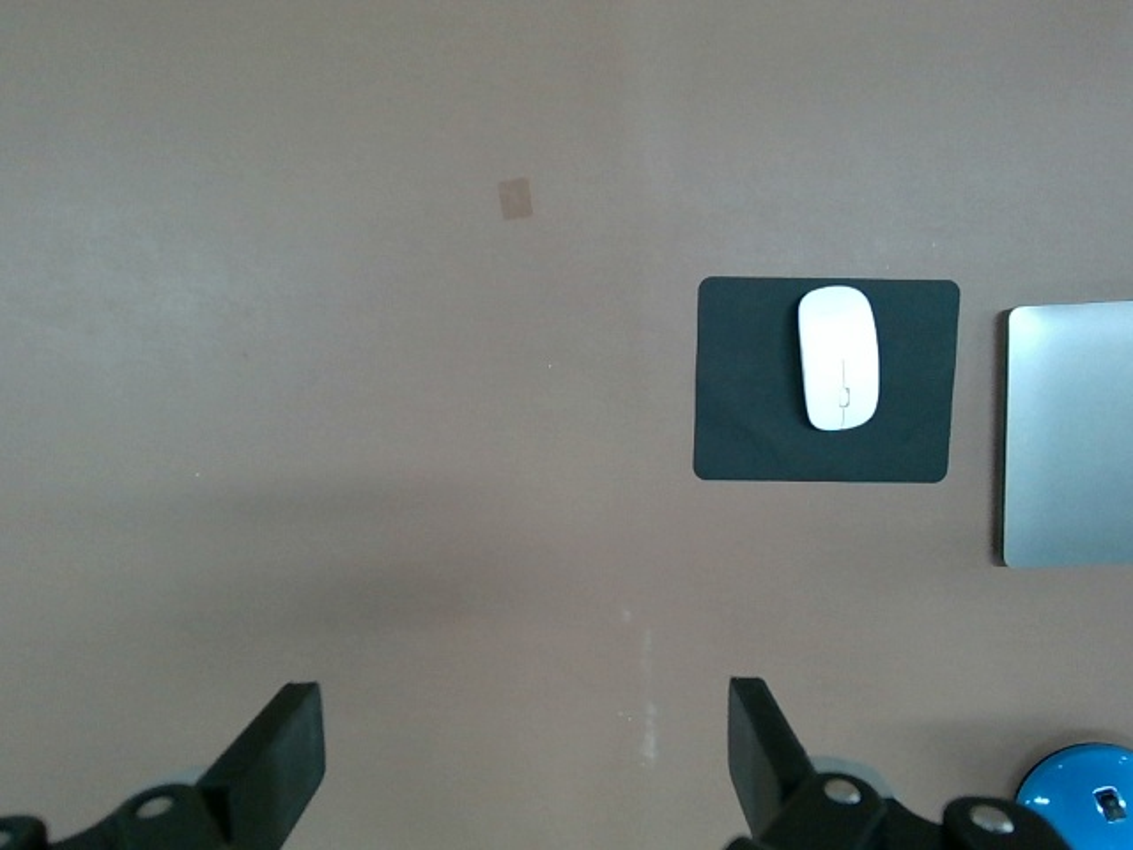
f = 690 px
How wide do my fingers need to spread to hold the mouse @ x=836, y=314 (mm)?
approx. 58 mm
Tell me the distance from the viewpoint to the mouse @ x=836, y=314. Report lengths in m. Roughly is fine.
approx. 0.53 m
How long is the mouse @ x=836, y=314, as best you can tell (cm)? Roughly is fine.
approx. 11 cm
